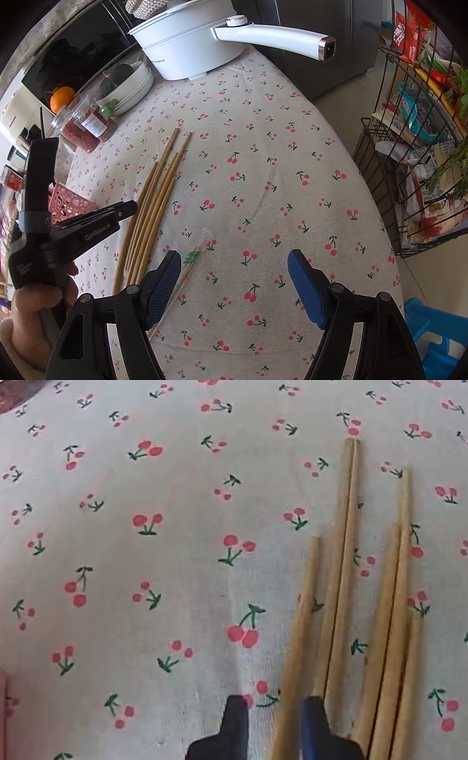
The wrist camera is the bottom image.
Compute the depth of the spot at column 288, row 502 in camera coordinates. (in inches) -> The depth is 6.8 inches.
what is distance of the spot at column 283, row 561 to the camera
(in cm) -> 15.9 centimetres.
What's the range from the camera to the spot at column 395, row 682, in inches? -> Close to 5.2 inches.
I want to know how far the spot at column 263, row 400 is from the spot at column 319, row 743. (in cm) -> I'd say 17.9 centimetres.
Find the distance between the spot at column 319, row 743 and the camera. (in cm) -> Roughly 8.9 centimetres from the viewpoint.
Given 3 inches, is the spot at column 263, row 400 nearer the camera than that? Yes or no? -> No.
